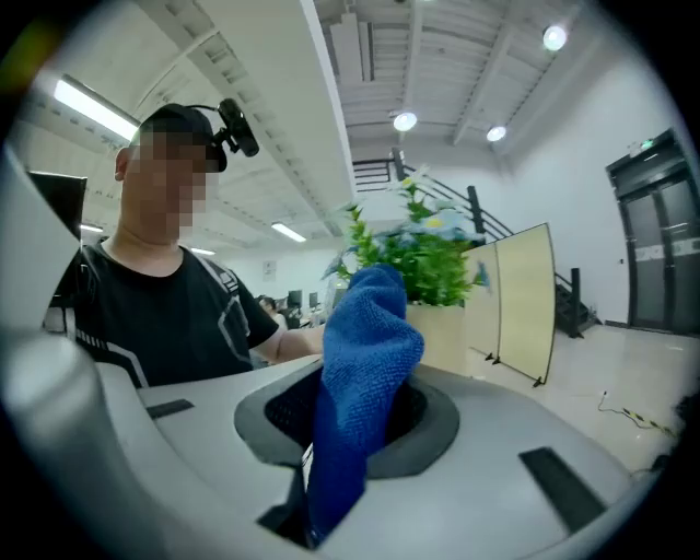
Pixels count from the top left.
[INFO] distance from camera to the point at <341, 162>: 1.56 m
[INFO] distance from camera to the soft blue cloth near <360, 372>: 0.07 m
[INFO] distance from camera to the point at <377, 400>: 0.06 m
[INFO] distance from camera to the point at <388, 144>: 3.95 m
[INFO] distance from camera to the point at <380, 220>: 3.20 m
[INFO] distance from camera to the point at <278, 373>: 0.07 m
